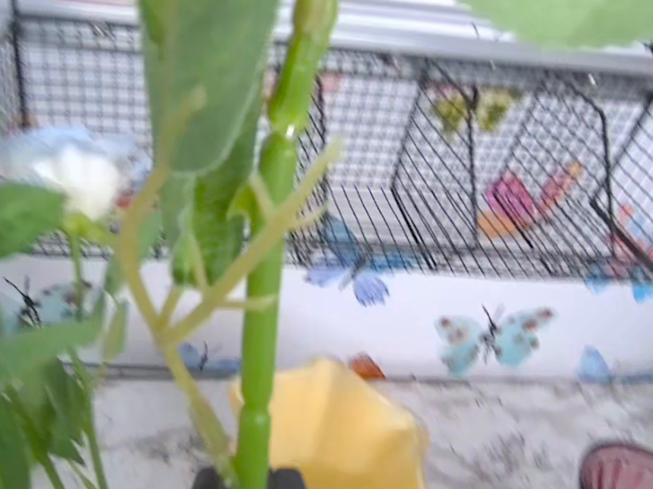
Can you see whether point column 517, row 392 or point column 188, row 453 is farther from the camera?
point column 517, row 392
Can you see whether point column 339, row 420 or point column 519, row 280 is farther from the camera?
point column 519, row 280
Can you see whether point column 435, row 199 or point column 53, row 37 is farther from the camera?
point column 435, row 199
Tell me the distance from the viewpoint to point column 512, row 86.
roughly 20.9 inches
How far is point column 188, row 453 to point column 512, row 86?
roughly 18.4 inches
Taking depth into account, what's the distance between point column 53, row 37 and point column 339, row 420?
roughly 13.3 inches
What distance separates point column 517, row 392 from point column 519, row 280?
roughly 5.4 inches
